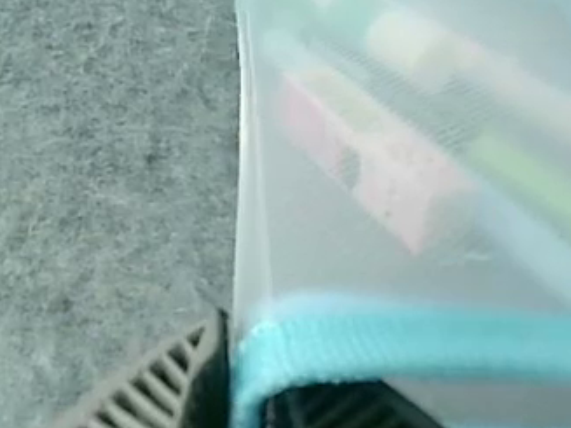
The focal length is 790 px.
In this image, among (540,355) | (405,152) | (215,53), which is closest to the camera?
(540,355)

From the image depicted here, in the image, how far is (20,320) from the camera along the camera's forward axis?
0.215 metres

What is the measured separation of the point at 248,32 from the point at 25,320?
0.111 metres

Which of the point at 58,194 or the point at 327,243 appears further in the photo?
the point at 58,194

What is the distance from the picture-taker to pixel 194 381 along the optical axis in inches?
4.29

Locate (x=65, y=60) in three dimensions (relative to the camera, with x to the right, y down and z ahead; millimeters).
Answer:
(-75, -52, 272)

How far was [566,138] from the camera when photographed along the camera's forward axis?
218 millimetres

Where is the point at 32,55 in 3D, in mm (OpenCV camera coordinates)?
(-86, -54, 274)

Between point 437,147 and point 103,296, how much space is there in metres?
0.100

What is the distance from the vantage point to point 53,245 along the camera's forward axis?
0.750ft

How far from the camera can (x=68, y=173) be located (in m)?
0.244

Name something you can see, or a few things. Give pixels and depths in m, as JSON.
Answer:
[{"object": "pink eraser", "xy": [369, 156], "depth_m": 0.207}]

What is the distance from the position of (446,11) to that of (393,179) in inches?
3.45

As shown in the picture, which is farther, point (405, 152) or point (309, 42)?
point (309, 42)

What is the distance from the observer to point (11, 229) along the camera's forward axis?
0.232 meters

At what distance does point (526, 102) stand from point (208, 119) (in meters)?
0.099

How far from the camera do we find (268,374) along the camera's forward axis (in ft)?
0.350

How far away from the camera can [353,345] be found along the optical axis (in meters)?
0.108
